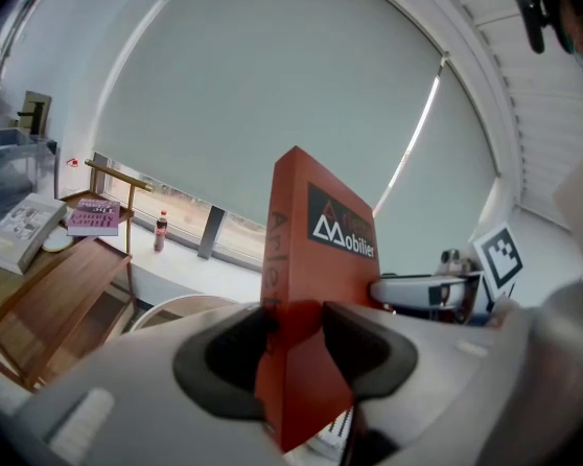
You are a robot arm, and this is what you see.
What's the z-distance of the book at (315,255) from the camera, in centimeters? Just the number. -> 12.3
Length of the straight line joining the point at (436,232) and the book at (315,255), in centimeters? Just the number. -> 165.6
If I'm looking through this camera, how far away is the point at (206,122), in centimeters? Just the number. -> 57.2
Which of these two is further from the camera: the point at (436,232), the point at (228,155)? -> point at (436,232)
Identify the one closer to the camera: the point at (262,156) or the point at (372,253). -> point at (372,253)
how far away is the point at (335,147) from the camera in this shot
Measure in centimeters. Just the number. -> 72.0
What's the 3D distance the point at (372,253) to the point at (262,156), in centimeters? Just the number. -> 67.4
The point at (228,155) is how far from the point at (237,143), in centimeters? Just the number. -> 6.9
